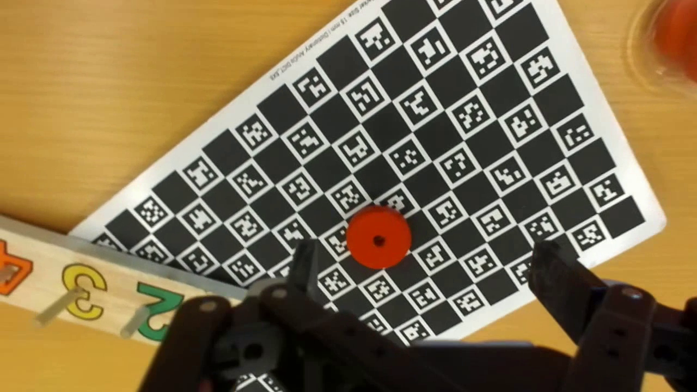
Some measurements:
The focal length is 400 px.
**If I tell someone standing where the camera is to look right of the orange token @ (x=378, y=233) to find the wooden block @ (x=54, y=264), is that correct advice?**
no

**Say someone nudges the wooden block @ (x=54, y=264) straight toward the middle of the picture. Would it slide left or right?**
right

